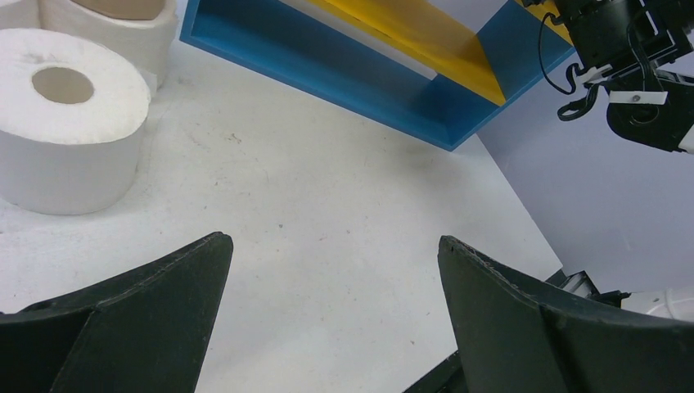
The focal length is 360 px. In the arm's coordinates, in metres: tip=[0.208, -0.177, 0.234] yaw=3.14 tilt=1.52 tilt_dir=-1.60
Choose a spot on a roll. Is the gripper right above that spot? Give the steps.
Roll: pixel (73, 88)
Spot straight below the gripper: (201, 351)
Error right in the picture ~ -0.156 m
Error up in the picture ~ 0.151 m
Picture right, in the arm's axes = (cos(yaw), sin(yaw)) = (cos(3.14), sin(3.14)) = (-1.000, 0.002)
Picture up, in the arm's axes = (-sin(yaw), cos(yaw)) = (-0.002, -1.000)
Move = error right * picture right + error up * picture up = -0.156 * (-1.000, 0.002) + 0.151 * (-0.002, -1.000) = (0.156, -0.151) m
New position = tip + move = (0.208, -0.177) + (0.156, -0.151) = (0.364, -0.328) m
Distance to move = sqrt(0.156**2 + (-0.151)**2) = 0.217 m
Lined up (within 0.02 m)? 0.217 >= 0.02, so no
